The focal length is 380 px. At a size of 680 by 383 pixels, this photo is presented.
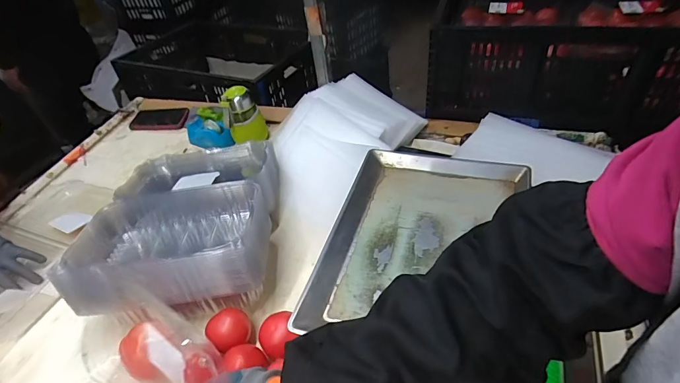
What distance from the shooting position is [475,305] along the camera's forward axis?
29.9 cm

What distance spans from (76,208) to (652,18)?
1327mm

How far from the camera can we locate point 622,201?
23.8 cm

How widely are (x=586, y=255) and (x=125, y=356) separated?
0.56m

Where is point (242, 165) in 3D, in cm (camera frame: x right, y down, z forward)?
(-21.1, -5.6, 83.0)

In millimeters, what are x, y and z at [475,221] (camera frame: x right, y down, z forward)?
(194, 43, 548)

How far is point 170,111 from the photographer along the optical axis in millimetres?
1075

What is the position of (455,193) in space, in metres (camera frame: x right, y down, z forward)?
(0.179, 0.004, 0.591)

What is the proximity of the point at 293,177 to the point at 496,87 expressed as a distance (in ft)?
1.57

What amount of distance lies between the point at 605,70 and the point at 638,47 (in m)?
0.06

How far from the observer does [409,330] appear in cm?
31.4

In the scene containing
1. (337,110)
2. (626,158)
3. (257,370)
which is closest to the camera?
(626,158)

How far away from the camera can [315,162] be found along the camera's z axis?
79.1cm

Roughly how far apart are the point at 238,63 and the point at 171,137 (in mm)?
678

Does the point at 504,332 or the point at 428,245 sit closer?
the point at 504,332

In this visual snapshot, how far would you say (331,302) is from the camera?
479 mm

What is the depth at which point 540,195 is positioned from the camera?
0.29 m

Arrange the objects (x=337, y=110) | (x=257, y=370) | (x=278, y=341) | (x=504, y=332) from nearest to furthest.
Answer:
(x=504, y=332) → (x=257, y=370) → (x=278, y=341) → (x=337, y=110)

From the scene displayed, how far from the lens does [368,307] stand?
46.8 centimetres

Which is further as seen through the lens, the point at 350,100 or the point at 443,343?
the point at 350,100

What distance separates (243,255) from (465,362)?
12.41 inches

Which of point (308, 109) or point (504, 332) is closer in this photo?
point (504, 332)

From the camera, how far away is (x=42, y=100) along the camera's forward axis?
199.1cm
